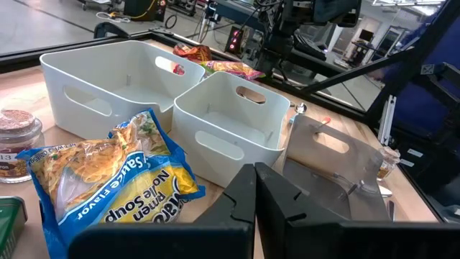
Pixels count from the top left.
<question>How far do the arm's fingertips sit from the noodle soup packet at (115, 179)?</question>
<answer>about 12.0 cm</answer>
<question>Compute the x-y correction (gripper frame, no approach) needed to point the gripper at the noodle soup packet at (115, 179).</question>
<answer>left by 9.9 cm / down by 3.8 cm</answer>
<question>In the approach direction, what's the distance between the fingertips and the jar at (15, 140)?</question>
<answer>about 7.9 cm</answer>
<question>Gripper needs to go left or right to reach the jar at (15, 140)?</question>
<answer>left</answer>
